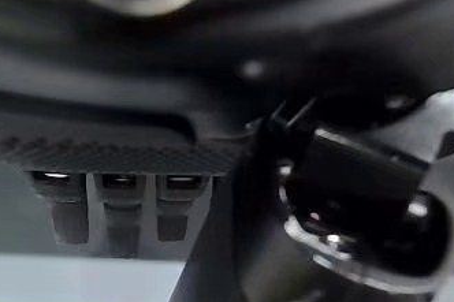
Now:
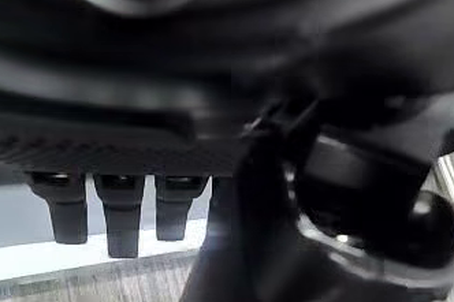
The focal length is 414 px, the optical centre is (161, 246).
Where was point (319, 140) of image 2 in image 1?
on the gripper
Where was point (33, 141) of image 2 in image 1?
on the gripper
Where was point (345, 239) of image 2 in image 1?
on the gripper
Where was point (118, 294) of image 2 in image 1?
out of view
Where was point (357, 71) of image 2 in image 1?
on the gripper
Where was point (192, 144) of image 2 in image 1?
on the gripper
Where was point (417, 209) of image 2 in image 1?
on the gripper
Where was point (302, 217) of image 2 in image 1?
on the gripper
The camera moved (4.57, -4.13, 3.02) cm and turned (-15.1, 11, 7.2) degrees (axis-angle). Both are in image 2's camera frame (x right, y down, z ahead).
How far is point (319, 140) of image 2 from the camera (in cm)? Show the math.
In image 1: it moves with the camera, so can't triangulate
Depth by eye ≈ 5.5 cm
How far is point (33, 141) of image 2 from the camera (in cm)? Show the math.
In image 1: it moves with the camera, so can't triangulate
Depth by eye ≈ 6.8 cm
